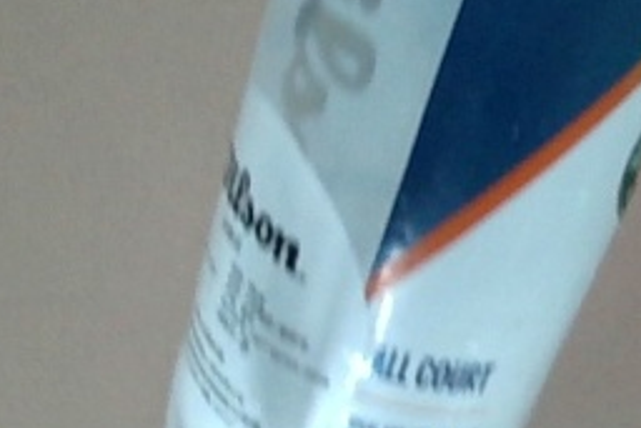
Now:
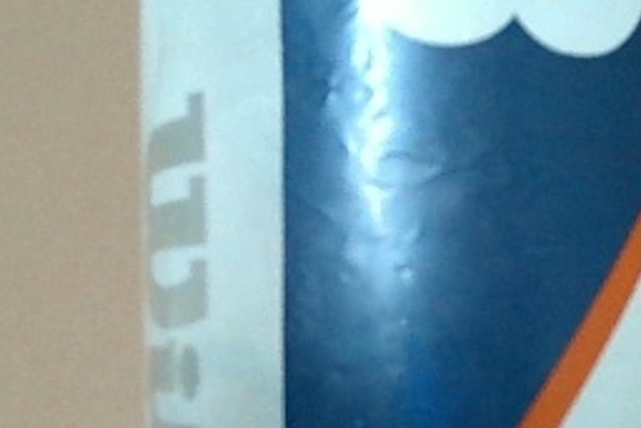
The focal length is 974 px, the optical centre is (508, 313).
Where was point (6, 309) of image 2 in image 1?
out of view
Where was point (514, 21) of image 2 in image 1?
moved
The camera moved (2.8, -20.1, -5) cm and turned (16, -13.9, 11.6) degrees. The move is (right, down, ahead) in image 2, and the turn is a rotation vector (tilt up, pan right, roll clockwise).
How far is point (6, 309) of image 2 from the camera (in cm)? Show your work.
Same point in image 1: out of view, so can't triangulate
Depth by eye: about 25.1 cm
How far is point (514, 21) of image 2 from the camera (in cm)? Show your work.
Same point in image 1: it moved, so can't triangulate
Depth by eye: about 9.3 cm
